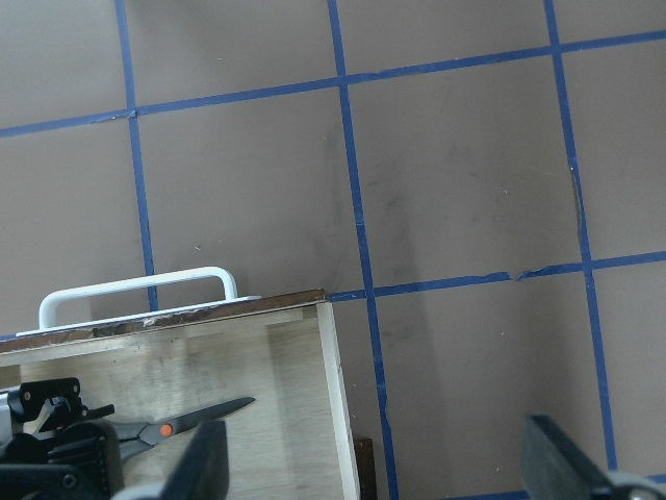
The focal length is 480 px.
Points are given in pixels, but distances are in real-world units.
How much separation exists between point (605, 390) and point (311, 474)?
33.4cm

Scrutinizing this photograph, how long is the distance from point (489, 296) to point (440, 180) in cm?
13.8

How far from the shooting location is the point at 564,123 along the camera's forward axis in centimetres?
52.7

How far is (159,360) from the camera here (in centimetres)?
42.5

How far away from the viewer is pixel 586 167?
1.724ft

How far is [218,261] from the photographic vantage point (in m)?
0.542

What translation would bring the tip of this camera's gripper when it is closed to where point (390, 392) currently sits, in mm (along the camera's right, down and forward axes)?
(46, 100, 371)

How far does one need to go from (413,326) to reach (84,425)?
1.166 ft

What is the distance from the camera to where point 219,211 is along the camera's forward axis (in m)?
0.542

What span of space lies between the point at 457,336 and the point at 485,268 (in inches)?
3.21

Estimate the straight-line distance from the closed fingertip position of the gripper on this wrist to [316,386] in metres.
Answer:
0.264

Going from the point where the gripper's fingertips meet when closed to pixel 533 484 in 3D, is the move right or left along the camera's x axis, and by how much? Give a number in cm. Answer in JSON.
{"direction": "right", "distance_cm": 4.4}

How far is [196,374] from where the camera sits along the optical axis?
42.1 centimetres

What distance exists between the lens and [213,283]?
21.33 inches

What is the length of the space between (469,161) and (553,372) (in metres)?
0.247

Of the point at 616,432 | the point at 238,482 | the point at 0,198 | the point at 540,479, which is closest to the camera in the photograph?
the point at 540,479

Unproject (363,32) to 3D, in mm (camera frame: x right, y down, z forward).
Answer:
(27, -240, 539)

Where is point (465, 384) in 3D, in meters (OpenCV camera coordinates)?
(0.138, 0.151, 0.527)

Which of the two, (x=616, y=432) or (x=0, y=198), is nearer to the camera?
(x=616, y=432)

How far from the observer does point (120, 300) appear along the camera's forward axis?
0.546 m

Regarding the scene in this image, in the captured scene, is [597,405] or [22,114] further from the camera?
[22,114]

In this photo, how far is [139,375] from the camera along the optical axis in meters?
0.425

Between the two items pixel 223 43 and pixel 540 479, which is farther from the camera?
pixel 223 43

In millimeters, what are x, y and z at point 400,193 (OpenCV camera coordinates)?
(68, -60, 534)

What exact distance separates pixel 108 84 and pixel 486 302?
49.2 cm

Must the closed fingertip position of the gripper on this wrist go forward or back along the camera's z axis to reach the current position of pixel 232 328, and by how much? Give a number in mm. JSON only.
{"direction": "forward", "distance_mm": 230}

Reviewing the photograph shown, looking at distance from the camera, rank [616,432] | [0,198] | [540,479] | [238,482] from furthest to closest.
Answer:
[0,198]
[616,432]
[238,482]
[540,479]
